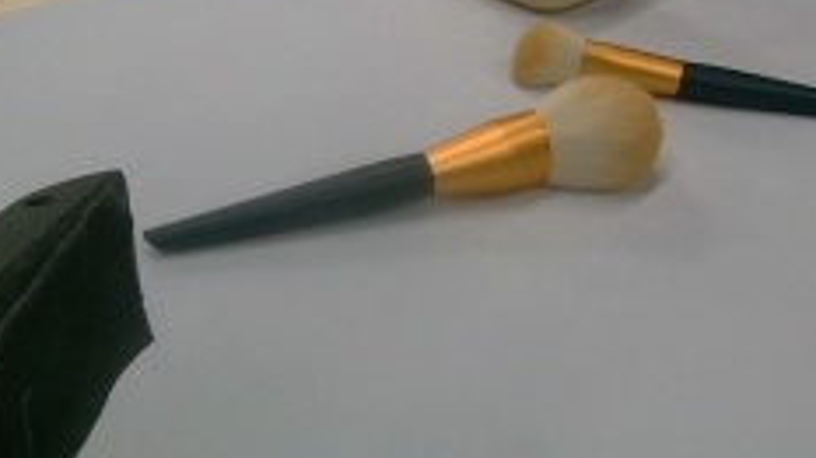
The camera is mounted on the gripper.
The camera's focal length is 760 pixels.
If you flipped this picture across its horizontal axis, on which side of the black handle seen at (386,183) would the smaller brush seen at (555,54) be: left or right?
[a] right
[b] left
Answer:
[a] right
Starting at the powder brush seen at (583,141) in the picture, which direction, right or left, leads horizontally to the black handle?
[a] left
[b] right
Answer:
[a] left
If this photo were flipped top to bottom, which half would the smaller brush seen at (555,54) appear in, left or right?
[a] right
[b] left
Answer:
[a] right
